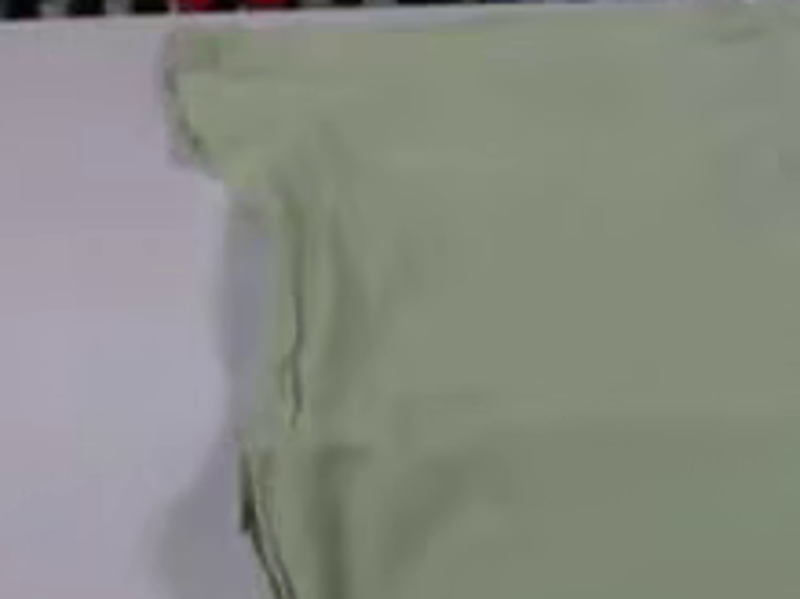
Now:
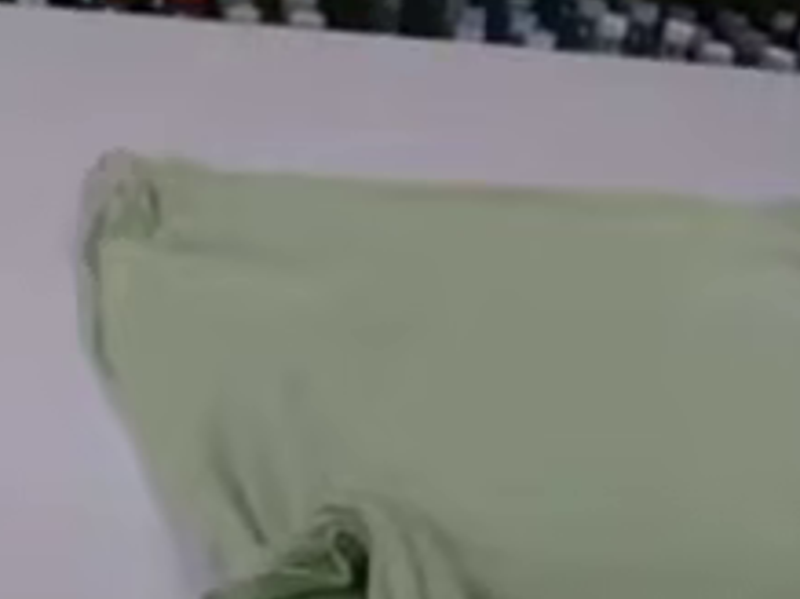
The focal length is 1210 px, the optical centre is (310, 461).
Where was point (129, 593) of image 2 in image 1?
[180, 524]
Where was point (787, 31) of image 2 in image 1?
out of view
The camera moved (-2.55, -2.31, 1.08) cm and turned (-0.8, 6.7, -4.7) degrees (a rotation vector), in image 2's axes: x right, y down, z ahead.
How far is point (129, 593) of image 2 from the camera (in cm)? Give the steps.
Match in image 1: (180, 524)
Lens distortion: small
With the camera's turn undone = (180, 524) rotated by (0.8, -6.7, 4.7) degrees = (30, 491)
Shift in y = 491 - 593 = -102 px
Pixels from centre = 491 - 461 = 30 px
Depth = (focal length × move down - pixels from centre × move ahead) / shift = (1210 × (-2.31) - 30 × 1.08) / (-102) = (-2795.1 - 32.4) / (-102) = -2827.5 / (-102) = 27.7 cm
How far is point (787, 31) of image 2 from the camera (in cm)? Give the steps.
Match in image 1: out of view, so can't triangulate
Estimated depth ≈ 146.7 cm
